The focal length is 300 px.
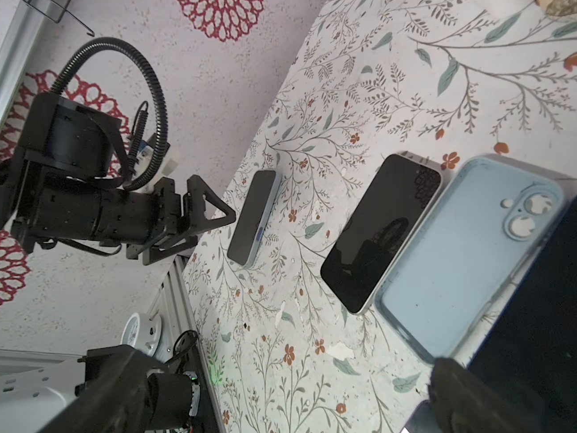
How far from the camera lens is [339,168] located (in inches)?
14.82

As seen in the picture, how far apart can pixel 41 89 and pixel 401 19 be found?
556 millimetres

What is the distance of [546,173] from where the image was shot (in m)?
0.212

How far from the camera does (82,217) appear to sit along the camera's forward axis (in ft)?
0.922

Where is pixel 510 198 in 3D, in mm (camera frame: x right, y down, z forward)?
(167, -13, 223)

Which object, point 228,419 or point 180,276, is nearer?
point 228,419

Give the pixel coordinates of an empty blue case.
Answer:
(466,250)

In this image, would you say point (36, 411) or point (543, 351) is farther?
point (36, 411)

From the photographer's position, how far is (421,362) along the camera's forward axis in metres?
0.233

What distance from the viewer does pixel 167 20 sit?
20.21 inches

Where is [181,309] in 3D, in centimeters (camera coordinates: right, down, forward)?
(-20.9, 16.8, 58.8)

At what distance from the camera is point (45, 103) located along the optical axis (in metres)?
0.252

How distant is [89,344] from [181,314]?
0.937 feet

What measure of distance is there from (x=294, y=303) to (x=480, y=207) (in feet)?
0.715

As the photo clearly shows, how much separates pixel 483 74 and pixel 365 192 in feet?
0.488

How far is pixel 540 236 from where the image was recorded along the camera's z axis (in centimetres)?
19.8

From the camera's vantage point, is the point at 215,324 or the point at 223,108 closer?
the point at 215,324

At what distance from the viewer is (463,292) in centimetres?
22.7
